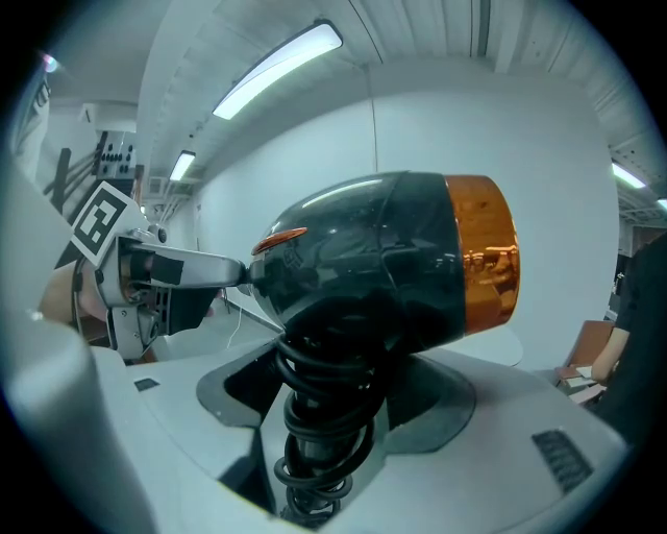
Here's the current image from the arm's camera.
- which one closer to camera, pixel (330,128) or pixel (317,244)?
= pixel (317,244)
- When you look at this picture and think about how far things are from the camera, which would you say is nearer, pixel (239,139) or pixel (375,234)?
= pixel (375,234)
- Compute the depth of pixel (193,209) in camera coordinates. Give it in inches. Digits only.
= 111.2
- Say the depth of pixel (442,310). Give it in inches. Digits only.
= 2.4
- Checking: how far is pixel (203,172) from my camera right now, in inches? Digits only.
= 91.3
